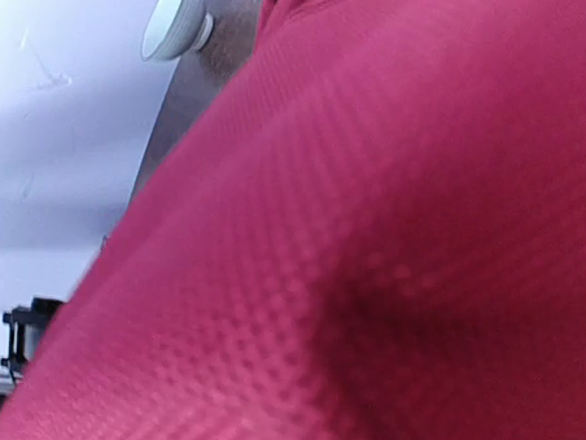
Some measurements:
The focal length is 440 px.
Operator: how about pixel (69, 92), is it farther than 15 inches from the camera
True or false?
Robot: true
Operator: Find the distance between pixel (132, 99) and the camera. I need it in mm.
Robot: approx. 594 millimetres
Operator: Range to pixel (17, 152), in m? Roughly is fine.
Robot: approx. 0.53 metres
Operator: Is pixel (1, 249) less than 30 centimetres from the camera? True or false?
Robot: false
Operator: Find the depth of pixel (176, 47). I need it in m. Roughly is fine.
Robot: approx. 0.46 metres
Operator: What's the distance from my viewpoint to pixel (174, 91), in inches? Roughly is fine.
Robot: approx. 21 inches
